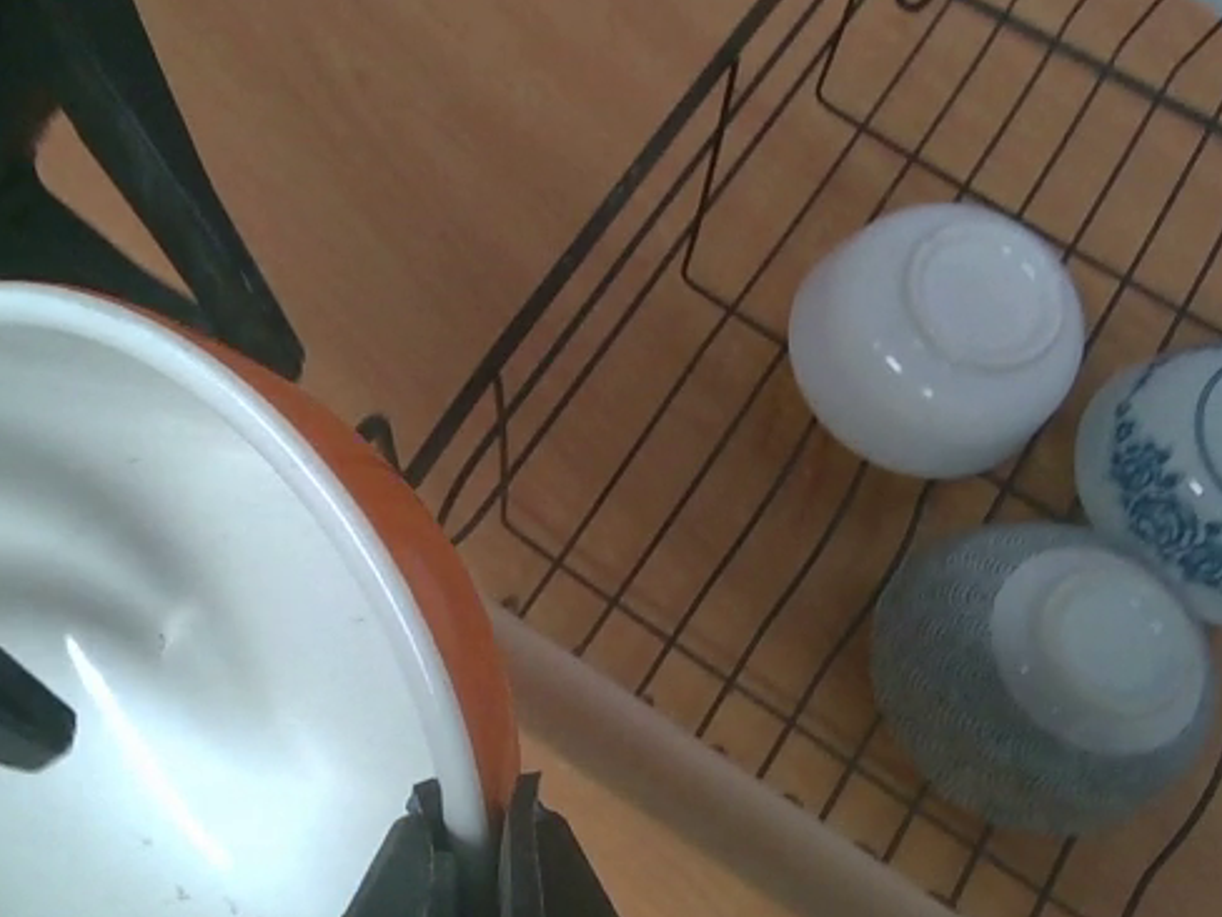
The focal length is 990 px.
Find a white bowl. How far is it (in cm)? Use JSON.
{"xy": [937, 329], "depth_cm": 35.8}
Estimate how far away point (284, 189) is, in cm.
45.8
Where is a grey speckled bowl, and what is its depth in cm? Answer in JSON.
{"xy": [1042, 672], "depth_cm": 32.0}
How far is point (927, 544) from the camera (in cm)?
40.3
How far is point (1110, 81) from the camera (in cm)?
47.4
